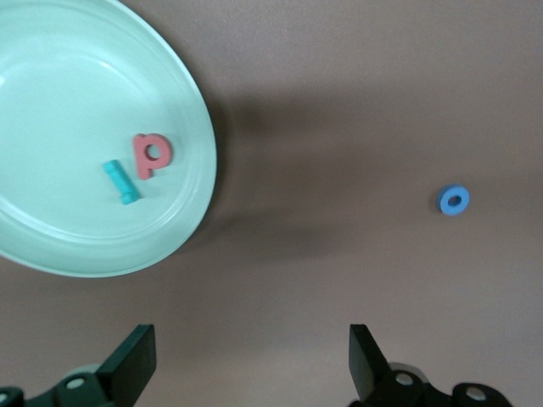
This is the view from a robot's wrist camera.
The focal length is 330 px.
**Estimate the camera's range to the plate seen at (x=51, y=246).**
It's 24.9 cm away.

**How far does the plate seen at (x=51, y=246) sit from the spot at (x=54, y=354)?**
Just about 13.4 cm.

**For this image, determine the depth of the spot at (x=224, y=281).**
Estimated at 29.1 cm.

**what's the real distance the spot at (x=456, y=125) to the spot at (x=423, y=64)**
Just about 5.5 cm.

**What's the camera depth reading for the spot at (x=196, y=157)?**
Its depth is about 22.8 cm.

